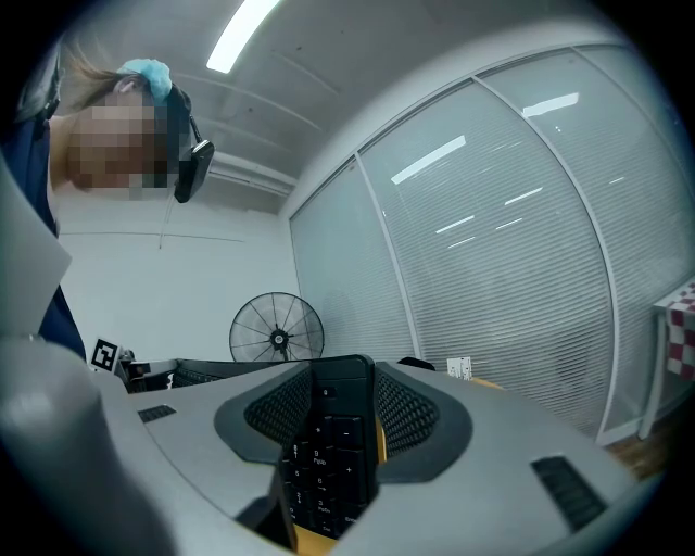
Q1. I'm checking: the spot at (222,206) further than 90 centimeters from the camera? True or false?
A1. True

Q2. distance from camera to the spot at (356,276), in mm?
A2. 1182 millimeters

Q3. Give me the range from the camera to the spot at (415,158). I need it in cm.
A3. 85.9 centimeters

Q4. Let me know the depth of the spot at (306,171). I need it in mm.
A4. 1621 millimeters

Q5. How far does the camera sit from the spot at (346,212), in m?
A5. 1.249 meters

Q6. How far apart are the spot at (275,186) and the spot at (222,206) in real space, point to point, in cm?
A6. 66.3 centimeters

